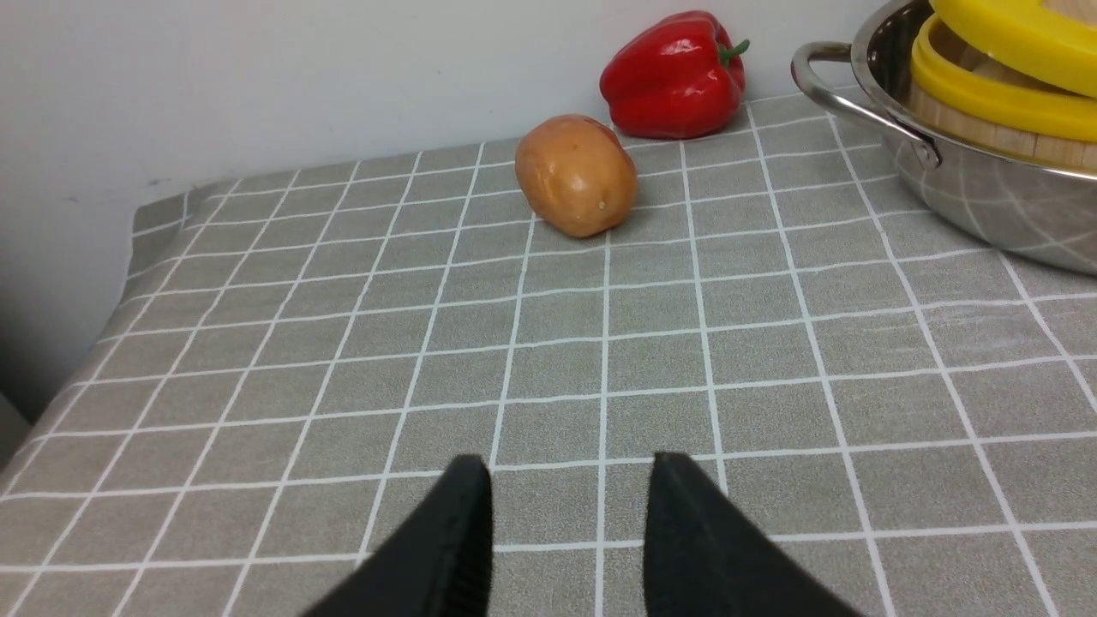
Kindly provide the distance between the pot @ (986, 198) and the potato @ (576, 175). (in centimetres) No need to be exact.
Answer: 19
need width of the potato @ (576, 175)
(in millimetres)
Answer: 61
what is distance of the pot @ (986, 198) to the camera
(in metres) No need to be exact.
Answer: 0.33
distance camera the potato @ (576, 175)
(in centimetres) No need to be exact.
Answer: 41
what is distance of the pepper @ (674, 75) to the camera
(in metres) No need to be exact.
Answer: 0.47
